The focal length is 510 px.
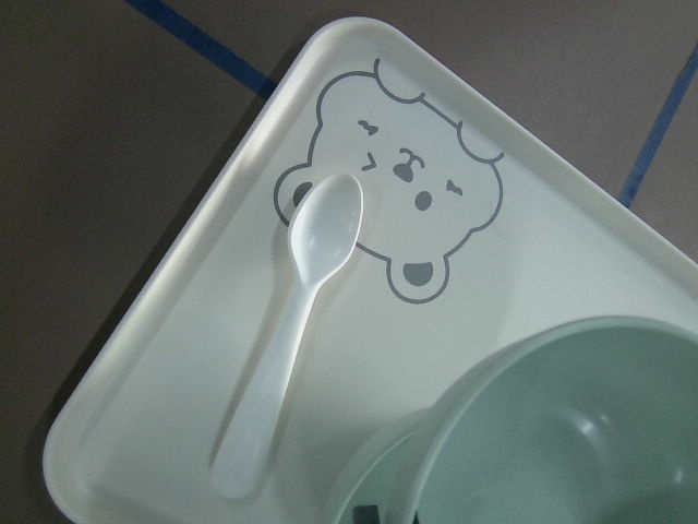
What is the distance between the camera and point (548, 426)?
7.94 inches

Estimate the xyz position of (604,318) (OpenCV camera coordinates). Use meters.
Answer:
(0.095, 0.020, 0.189)

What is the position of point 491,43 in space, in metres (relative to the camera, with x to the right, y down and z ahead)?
(0.078, -0.122, 0.278)

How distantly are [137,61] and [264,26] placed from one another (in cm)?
6.1

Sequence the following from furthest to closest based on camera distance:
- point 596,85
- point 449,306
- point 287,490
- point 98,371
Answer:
1. point 596,85
2. point 449,306
3. point 287,490
4. point 98,371

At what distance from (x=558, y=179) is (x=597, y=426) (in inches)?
5.53

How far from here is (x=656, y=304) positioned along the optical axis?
0.998ft

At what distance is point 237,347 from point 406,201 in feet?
0.37

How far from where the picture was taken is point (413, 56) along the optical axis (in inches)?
10.20

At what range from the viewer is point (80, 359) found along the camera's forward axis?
0.724 ft

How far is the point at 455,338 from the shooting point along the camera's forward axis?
0.27m

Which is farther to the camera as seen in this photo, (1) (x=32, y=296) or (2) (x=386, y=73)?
(2) (x=386, y=73)

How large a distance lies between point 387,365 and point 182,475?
0.11 m

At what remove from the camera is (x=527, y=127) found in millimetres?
283

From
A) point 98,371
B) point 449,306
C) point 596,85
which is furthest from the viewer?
point 596,85

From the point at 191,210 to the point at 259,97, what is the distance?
0.208 ft

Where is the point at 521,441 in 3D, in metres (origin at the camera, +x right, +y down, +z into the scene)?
(0.068, 0.070, 0.200)

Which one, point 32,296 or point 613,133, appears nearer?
point 32,296

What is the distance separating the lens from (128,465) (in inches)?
8.86

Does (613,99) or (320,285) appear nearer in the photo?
(320,285)

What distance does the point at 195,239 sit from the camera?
23.0cm

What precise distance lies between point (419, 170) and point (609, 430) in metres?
0.15

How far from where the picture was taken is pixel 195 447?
0.764 ft
